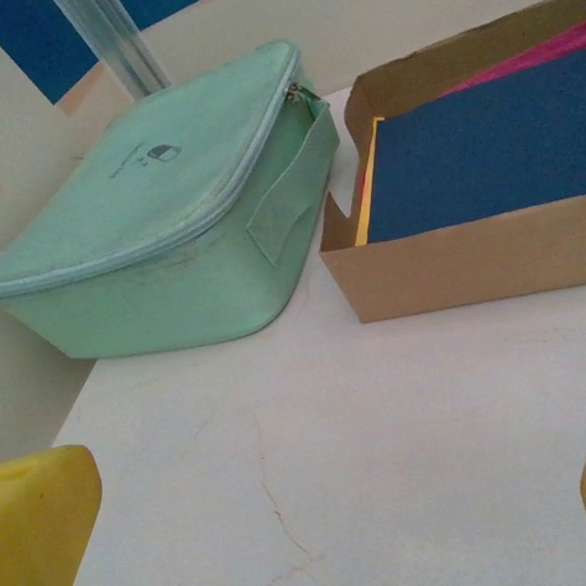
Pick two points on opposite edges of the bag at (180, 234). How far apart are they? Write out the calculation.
True size ≈ 27.1 cm
Endpoints: (76, 356), (307, 88)
Apparent size = sqrt((307 - 76)^2 + (356 - 88)^2) = 354 px
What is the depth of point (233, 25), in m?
0.530
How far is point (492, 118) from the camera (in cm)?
33.6
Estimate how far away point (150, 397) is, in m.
0.323
